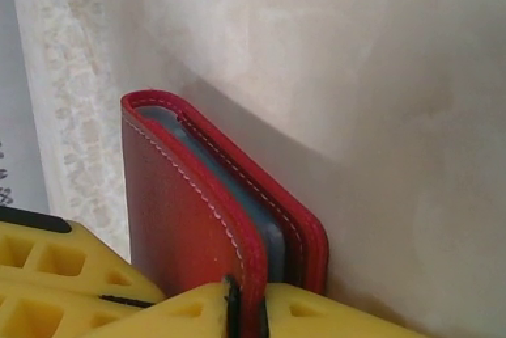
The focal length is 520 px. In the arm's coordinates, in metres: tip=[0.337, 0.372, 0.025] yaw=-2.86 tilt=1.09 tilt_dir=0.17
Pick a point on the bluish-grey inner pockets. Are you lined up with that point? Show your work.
Bluish-grey inner pockets: pixel (269, 222)
Spot straight below the gripper: (306, 286)
Offset right in the image ≈ -0.003 m
Offset up in the image ≈ 0.014 m
Image right, in the arm's axes = (cos(yaw), sin(yaw)) = (cos(-2.86), sin(-2.86)) = (-0.961, -0.278)
Image up, in the arm's axes = (-sin(yaw), cos(yaw)) = (0.278, -0.961)
Move = offset right · image right + offset up · image up = -0.003 · (-0.961, -0.278) + 0.014 · (0.278, -0.961) = (0.007, -0.013) m
Goal = tip + move = (0.337, 0.372) + (0.007, -0.013) = (0.344, 0.359) m
Distance to move = √(0.007² + (-0.013)²) = 0.015 m
Lined up (within 0.02 m)? 0.015 < 0.02, so yes
